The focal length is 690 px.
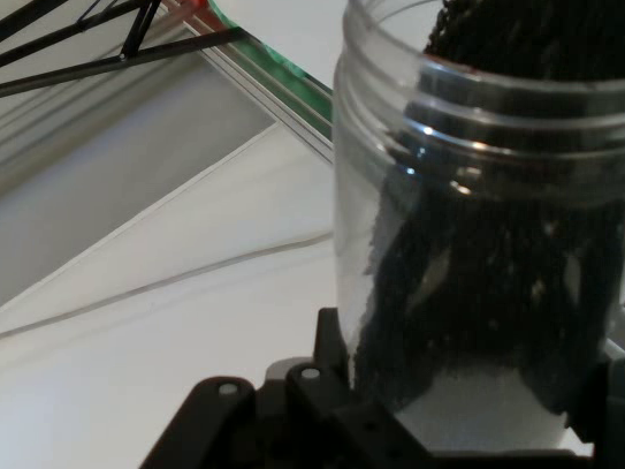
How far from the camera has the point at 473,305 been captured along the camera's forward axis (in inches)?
5.00

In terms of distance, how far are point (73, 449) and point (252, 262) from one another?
0.274 metres

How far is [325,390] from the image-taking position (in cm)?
13.0

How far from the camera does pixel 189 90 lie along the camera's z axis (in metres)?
1.090

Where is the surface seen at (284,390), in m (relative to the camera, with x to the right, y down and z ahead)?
(-0.006, 0.032, 0.143)

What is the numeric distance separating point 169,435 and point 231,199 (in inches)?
31.28

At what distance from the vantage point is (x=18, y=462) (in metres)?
0.727

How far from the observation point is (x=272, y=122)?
97.7cm

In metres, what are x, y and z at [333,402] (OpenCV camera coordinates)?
(0.004, 0.030, 0.124)

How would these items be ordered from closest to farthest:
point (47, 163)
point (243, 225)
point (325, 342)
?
point (325, 342)
point (243, 225)
point (47, 163)

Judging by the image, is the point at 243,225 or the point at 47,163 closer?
the point at 243,225

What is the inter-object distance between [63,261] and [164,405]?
0.292 meters

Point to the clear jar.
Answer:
[494, 231]

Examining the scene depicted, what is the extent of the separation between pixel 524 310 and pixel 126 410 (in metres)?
0.676

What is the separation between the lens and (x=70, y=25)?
1013 millimetres

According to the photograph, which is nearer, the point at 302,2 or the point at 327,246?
the point at 302,2

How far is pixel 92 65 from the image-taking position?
827 millimetres

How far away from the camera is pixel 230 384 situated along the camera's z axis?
0.136 meters
